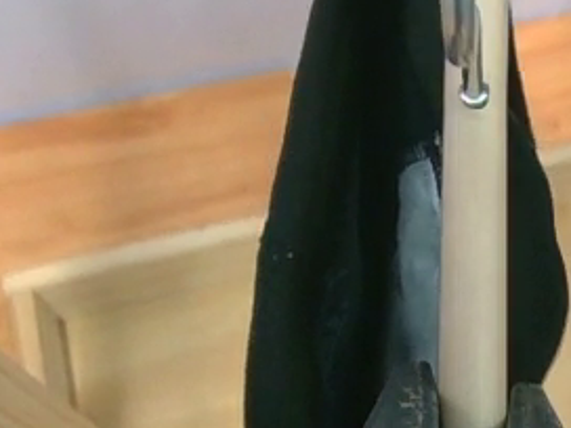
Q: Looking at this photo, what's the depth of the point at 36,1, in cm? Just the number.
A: 59.6
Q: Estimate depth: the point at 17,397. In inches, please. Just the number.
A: 16.2
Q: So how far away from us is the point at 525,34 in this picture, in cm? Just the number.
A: 68.9
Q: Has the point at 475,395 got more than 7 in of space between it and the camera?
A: No
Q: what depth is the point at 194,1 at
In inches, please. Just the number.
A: 24.3
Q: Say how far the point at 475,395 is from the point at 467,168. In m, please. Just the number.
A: 0.034
